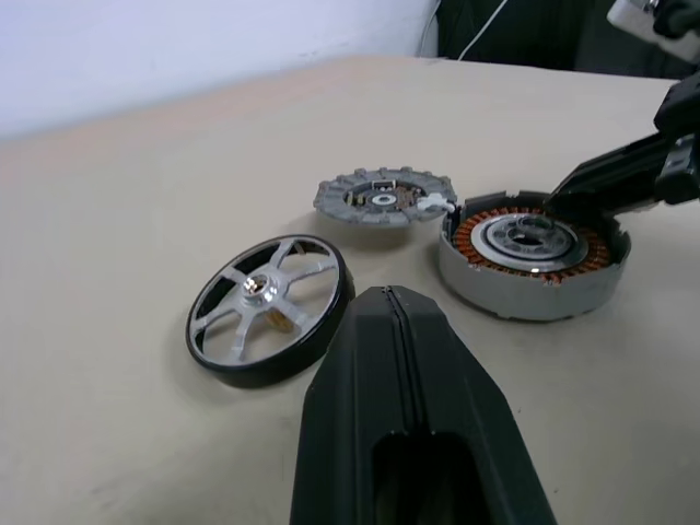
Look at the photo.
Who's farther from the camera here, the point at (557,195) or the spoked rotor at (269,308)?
the point at (557,195)
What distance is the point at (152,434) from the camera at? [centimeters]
17.0 cm
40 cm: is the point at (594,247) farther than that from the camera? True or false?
false
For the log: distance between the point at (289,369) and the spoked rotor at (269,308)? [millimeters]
28 mm
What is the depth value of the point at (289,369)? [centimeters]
17.7 cm
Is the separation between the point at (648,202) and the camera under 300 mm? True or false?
true
